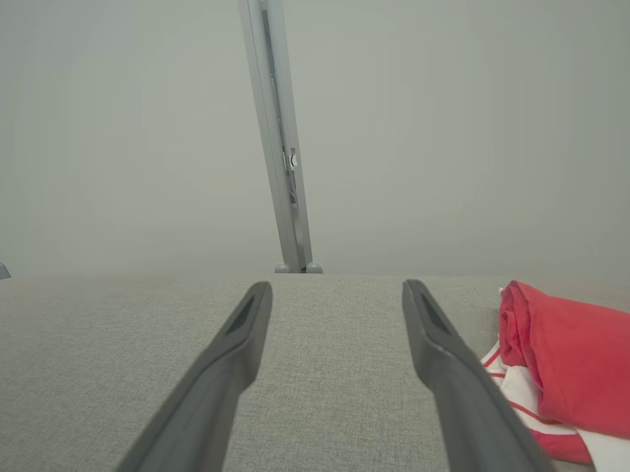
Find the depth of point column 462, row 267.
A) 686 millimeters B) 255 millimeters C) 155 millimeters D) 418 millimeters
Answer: A) 686 millimeters
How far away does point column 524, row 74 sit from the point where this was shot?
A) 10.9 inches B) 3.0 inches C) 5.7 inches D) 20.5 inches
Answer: D) 20.5 inches
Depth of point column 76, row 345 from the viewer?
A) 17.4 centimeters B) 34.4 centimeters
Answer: B) 34.4 centimeters
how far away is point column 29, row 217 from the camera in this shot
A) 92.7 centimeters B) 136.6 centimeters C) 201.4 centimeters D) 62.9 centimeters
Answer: A) 92.7 centimeters
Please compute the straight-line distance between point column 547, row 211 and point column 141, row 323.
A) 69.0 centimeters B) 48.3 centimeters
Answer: A) 69.0 centimeters
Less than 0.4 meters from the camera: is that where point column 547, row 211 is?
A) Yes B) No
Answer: B) No
